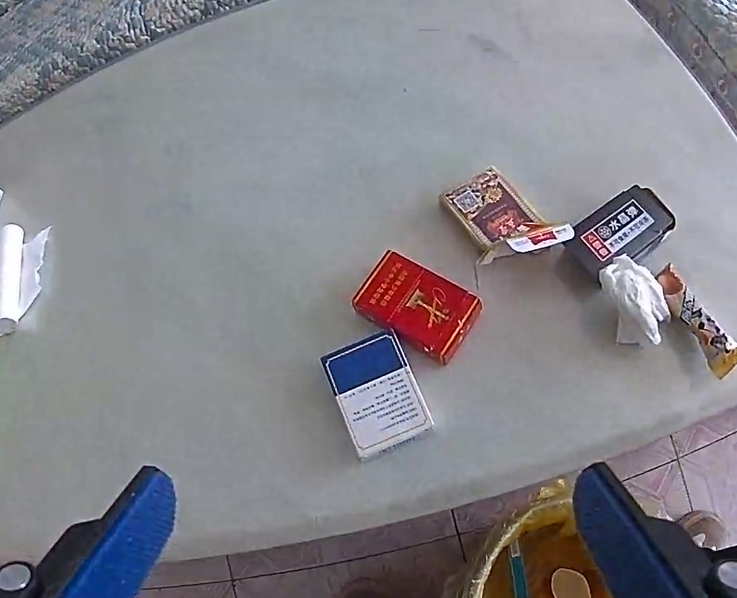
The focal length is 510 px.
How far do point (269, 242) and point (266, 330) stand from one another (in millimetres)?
87

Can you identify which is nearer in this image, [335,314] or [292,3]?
[335,314]

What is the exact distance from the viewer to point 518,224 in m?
0.41

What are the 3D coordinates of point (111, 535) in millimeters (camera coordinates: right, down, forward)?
(-50, 45, 82)

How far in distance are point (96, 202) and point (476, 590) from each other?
61.2 centimetres

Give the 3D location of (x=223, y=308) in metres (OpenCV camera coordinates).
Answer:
(-0.131, 0.008, 0.451)

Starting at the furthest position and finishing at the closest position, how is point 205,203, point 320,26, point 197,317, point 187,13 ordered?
1. point 187,13
2. point 320,26
3. point 205,203
4. point 197,317

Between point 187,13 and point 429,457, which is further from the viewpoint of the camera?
point 187,13

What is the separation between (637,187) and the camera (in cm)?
40.1

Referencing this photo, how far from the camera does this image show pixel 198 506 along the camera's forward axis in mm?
385

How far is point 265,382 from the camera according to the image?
0.42 metres

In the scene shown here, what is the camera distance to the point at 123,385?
0.44 metres

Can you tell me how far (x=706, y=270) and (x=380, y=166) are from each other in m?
0.32

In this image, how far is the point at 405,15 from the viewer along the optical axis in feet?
1.88

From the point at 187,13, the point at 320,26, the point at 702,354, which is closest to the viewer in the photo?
the point at 702,354

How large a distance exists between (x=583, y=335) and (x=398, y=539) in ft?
1.78

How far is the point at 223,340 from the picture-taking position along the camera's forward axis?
0.44m

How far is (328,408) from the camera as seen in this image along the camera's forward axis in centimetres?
40.1

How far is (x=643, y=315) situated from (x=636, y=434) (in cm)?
9.5

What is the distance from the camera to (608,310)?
15.45 inches

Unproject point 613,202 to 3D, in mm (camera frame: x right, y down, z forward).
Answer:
(211, -86, 400)

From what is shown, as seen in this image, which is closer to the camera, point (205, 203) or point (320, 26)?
point (205, 203)

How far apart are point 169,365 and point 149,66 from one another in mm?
451
